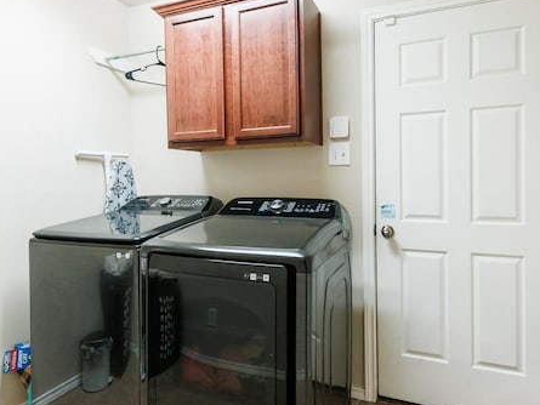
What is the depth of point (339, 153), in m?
1.91
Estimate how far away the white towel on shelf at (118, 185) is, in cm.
224.0
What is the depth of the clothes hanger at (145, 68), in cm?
228.3
